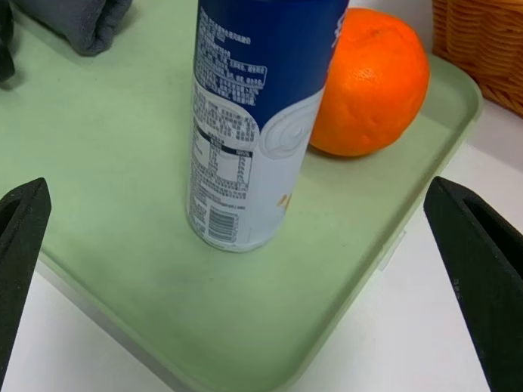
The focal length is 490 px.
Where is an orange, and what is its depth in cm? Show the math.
Location: (371, 83)
Edges: (357, 157), (395, 16)
Size in the image = sqrt((395 - 357)^2 + (157 - 16)^2) = 146 px
True size ≈ 7.2 cm
Depth = focal length * true size / size in the image = 490 * 7.2 / 146 = 24.2 cm
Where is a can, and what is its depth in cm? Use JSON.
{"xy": [261, 91], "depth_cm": 15.7}
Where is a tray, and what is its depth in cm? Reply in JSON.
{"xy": [99, 136], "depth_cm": 29.2}
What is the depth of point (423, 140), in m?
0.297
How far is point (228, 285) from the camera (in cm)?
24.1
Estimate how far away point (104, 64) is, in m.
0.326
